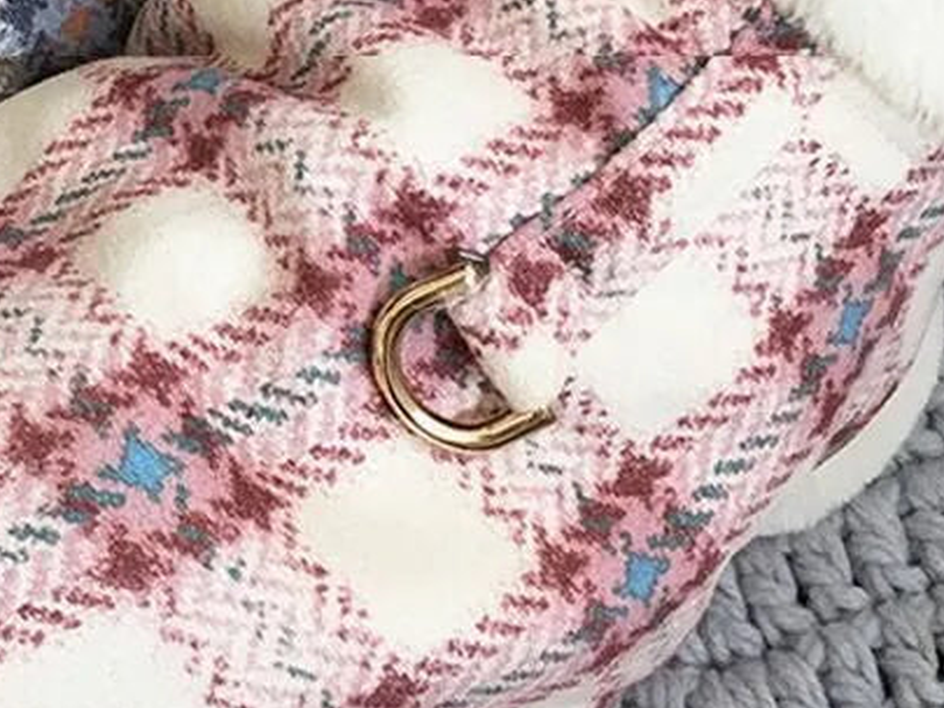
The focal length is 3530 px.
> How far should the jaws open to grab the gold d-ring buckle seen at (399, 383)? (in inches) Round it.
1 inch
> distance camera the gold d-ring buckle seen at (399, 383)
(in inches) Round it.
21 inches
